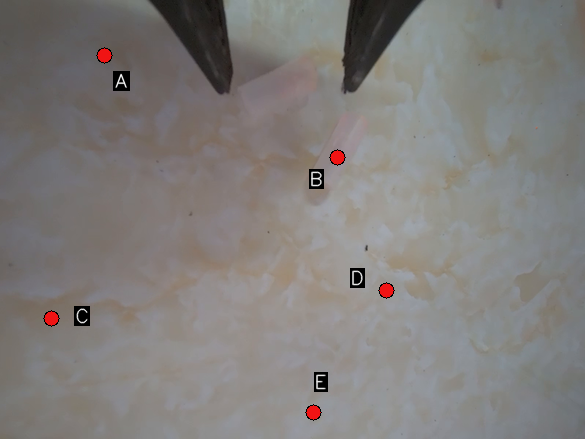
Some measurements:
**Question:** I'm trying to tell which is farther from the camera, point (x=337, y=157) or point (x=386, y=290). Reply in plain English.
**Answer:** Of the pair point (x=337, y=157) and point (x=386, y=290), the one farther out is point (x=386, y=290).

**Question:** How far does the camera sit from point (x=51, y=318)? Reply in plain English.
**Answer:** The depth at point (x=51, y=318) is 112mm.

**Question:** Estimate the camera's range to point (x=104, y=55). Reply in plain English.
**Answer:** The range from the camera to point (x=104, y=55) is 101mm.

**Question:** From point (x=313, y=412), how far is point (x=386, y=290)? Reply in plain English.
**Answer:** Measured point to point, point (x=313, y=412) and point (x=386, y=290) are 90mm apart.

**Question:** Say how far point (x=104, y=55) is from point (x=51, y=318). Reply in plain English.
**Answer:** Going straight from point (x=104, y=55) to point (x=51, y=318) covers 113mm.

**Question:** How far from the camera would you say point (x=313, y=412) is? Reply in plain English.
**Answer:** Point (x=313, y=412) appears at a camera distance of 164mm.

